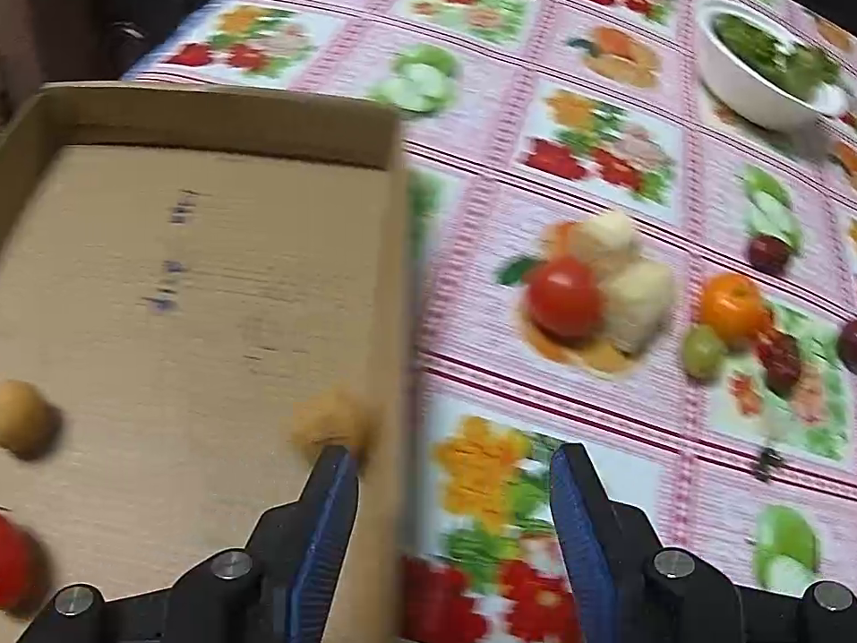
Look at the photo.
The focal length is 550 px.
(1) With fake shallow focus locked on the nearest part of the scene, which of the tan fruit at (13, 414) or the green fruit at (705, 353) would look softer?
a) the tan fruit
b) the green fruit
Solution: b) the green fruit
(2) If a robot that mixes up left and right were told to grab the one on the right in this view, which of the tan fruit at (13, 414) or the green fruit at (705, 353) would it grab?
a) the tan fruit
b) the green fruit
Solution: a) the tan fruit
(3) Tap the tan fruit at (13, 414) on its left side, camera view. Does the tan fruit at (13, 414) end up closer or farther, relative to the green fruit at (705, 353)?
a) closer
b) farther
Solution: a) closer
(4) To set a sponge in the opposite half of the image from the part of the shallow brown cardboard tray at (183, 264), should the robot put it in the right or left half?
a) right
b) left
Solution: a) right
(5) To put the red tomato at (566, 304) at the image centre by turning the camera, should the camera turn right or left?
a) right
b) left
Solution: a) right
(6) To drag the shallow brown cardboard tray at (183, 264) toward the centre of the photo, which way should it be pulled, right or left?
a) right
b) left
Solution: a) right
